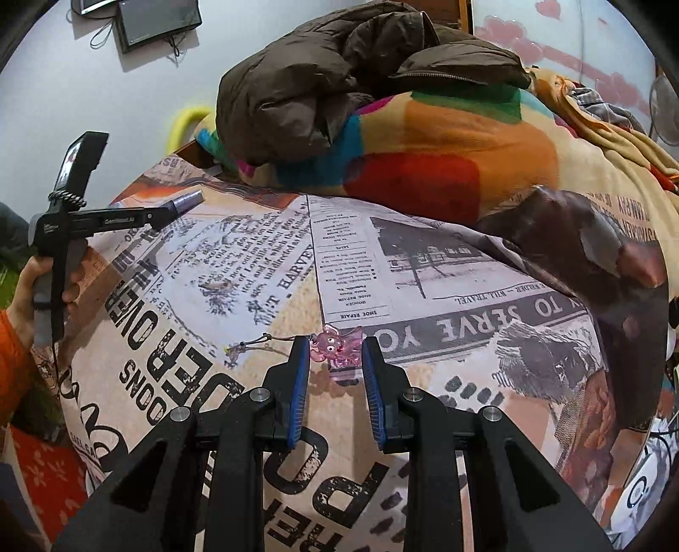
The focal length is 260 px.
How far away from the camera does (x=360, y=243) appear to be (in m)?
0.21

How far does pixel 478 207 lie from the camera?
235mm

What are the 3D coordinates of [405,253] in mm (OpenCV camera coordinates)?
(58, -21, 197)

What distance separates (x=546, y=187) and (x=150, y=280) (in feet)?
1.38

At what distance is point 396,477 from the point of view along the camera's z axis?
0.10m

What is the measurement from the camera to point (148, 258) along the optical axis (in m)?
0.26

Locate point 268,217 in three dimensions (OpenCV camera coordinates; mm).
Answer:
(-63, -65, 255)

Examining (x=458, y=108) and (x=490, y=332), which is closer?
(x=490, y=332)

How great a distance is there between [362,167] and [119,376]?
348 mm

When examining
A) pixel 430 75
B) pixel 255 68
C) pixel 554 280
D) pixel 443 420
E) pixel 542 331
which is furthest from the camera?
pixel 430 75

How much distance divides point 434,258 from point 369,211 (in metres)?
0.10

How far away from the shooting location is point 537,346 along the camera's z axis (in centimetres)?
13.0

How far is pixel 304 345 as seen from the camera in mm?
111

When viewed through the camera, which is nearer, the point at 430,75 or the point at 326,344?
the point at 326,344

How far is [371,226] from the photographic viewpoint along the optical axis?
0.726 ft

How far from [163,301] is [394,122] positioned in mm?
310

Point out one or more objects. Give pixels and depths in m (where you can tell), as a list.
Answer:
- translucent pink charm (335,346): 0.151 m
- wall-mounted dark panel (158,18)

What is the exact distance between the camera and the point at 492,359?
0.437ft
